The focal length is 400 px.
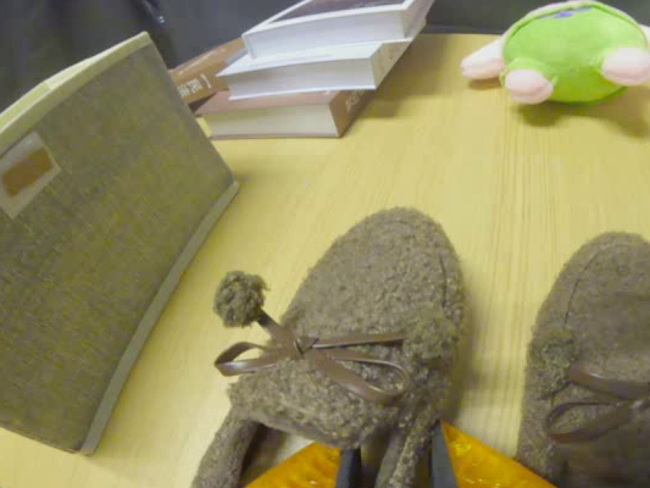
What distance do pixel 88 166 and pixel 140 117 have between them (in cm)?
5.4

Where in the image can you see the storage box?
(59, 244)

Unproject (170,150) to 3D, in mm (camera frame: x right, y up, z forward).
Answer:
(-114, 78, 269)

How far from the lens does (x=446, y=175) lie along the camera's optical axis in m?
0.295

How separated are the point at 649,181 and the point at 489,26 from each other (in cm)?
56.9

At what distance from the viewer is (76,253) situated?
0.207 metres

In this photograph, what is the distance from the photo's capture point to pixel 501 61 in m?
0.338

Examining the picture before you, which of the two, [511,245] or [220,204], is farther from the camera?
[220,204]

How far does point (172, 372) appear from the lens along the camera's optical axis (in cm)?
23.9

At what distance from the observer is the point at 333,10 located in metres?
0.355

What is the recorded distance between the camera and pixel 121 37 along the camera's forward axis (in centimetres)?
77.7

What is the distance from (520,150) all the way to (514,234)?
0.103m

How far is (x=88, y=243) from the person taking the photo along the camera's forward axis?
215mm

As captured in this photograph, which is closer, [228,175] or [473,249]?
[473,249]

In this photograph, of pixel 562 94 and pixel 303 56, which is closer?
pixel 562 94

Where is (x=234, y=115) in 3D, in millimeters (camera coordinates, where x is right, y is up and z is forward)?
(-96, 149, 383)

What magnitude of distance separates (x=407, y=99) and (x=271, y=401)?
368mm

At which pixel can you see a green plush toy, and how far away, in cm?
(571, 53), 24.9 cm

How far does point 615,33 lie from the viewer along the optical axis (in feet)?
0.725
